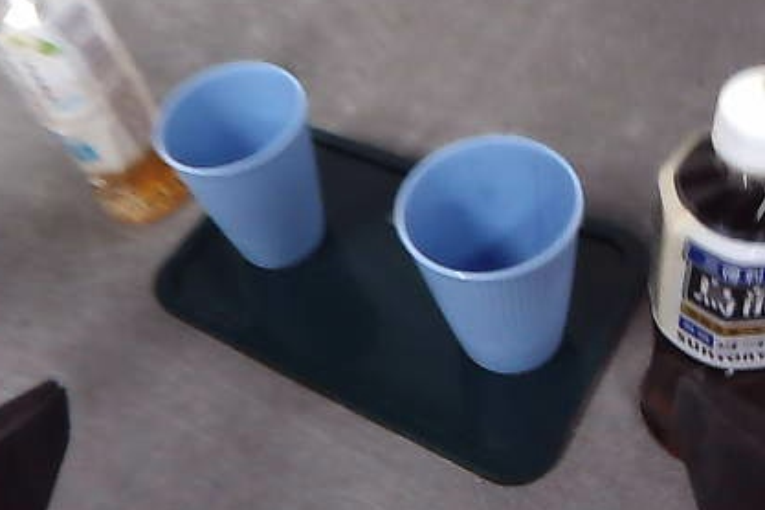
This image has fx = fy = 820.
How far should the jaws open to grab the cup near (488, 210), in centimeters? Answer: 8 centimeters
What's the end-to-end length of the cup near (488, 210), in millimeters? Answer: 112 millimeters
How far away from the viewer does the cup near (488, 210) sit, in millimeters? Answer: 421 millimeters
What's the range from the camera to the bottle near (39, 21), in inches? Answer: 17 inches
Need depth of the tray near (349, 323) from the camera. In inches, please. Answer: 18 inches
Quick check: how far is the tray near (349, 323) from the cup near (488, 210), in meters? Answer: 0.11 meters
